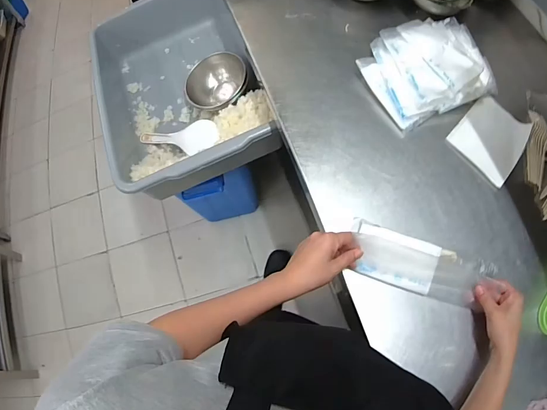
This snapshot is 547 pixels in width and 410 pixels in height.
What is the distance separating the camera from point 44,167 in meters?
1.59

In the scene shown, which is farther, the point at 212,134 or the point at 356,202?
the point at 212,134

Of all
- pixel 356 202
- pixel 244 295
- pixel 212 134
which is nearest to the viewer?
pixel 244 295

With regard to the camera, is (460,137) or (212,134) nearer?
(460,137)

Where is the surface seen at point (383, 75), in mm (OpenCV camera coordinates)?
(195, -222, 586)

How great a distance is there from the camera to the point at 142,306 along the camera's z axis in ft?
4.40

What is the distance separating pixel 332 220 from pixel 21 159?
181.2cm

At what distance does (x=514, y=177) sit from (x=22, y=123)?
88.13 inches

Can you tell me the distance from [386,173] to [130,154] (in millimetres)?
603

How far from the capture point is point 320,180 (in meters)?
0.57

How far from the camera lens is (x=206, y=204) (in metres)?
1.24

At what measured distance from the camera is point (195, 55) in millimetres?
1007

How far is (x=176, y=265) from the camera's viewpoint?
1.39m

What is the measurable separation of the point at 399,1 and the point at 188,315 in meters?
0.76

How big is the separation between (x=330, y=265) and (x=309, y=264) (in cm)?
3.1

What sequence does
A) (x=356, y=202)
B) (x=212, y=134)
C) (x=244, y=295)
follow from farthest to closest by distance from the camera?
(x=212, y=134) > (x=356, y=202) > (x=244, y=295)

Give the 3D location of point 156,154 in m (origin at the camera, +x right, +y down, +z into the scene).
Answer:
(-0.301, -0.126, 0.894)

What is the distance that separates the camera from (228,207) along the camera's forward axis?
1274mm

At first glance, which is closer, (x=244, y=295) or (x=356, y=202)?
(x=244, y=295)

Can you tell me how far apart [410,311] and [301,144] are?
31.9 centimetres

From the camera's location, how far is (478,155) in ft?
1.81

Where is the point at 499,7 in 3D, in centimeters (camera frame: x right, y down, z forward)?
(60.3, -49.1, 70.8)

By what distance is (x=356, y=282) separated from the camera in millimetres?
519
